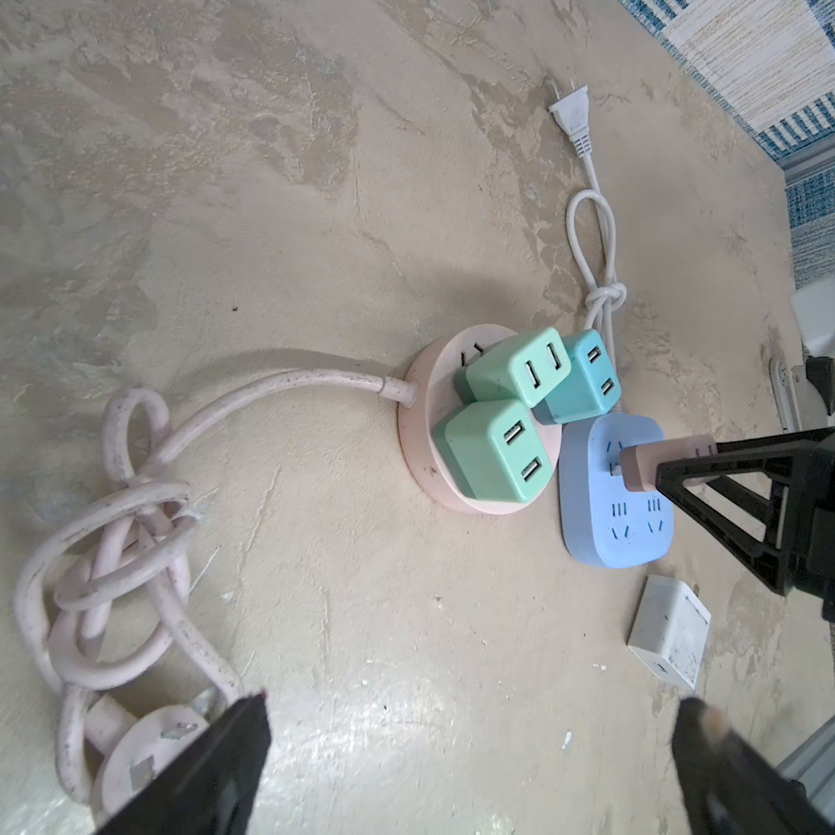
Is the white charger closer to the image's left edge than to its right edge? Return JSON.
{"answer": "no"}
Someone says the plug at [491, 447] is nearer to the camera than the white charger. Are they right? Return JSON.
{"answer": "yes"}
Moving at the same steady speed straight from the camera, which could the gripper reach first, the plug or the white charger? Return JSON.
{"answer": "the plug"}
To shove the white charger toward the middle of the image, which side of it do you press on, left or right? Return JSON.
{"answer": "right"}
